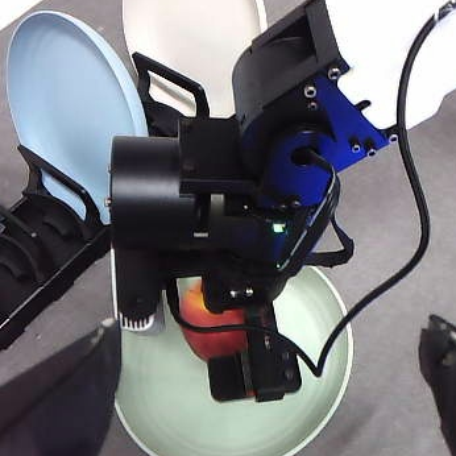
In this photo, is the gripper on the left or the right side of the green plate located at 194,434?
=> right
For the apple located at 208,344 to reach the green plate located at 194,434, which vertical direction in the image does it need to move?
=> down
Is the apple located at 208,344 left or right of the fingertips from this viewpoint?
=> left
